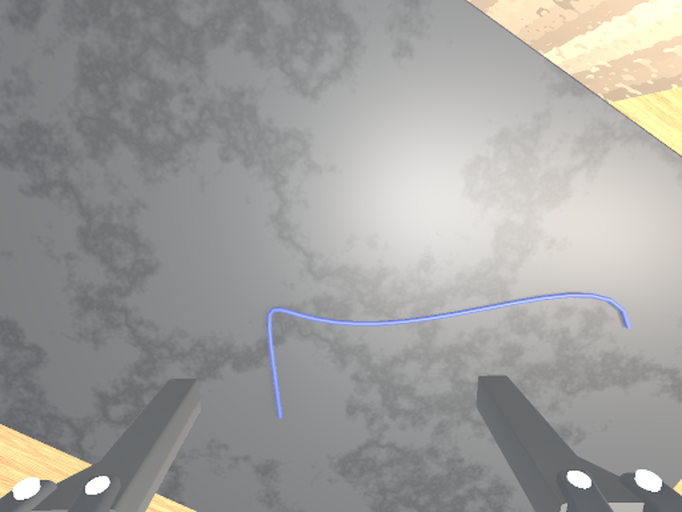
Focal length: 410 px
Quick one: depth of pixel 325,84?
0.318 m
Find out if pixel 261,88 is farther than 0.2 m from the camera
(yes/no)
yes
How far into the scene is pixel 300,79, counting from the camera?
0.316 m
Give the depth of pixel 536,392 relative to the camera.
0.384 m
Give me the range from the camera to pixel 188,283.
0.348 m
I'd like to know the distance between pixel 261,88 and pixel 188,283.
0.170 m
